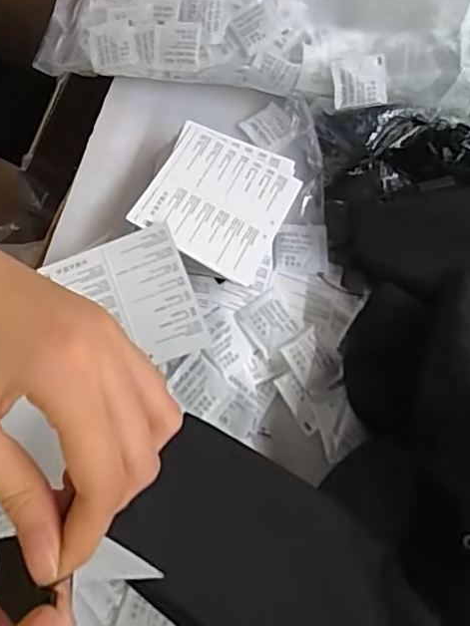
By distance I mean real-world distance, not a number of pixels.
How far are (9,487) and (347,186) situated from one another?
1.166 feet

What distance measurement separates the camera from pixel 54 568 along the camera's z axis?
213mm

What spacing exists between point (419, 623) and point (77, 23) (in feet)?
1.568

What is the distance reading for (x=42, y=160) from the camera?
2.111 ft

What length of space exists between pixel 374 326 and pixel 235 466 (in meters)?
0.154

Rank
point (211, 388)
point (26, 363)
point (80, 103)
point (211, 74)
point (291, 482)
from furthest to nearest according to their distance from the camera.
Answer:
point (80, 103) → point (211, 74) → point (211, 388) → point (291, 482) → point (26, 363)

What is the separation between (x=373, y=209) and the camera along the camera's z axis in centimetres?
45.5

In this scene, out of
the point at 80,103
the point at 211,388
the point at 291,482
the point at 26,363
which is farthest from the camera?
the point at 80,103

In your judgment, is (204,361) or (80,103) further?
(80,103)

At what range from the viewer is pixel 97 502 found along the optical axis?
0.677 feet

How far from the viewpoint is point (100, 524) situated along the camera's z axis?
8.22 inches

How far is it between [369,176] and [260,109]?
4.64 inches

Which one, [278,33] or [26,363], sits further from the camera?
[278,33]

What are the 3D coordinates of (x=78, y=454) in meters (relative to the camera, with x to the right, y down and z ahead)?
(-0.051, 0.044, 0.201)

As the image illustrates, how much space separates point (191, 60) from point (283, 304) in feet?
0.697

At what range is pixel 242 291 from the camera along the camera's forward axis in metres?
0.467

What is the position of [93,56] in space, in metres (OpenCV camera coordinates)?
(-0.121, -0.221, 0.474)

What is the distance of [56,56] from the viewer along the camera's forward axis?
49.6 cm

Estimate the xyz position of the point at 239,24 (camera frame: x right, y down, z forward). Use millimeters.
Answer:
(8, -237, 461)

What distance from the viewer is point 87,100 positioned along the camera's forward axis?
65.1cm

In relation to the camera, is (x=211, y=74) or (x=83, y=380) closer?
(x=83, y=380)

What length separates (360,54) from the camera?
48.1cm

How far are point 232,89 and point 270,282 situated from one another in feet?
0.590
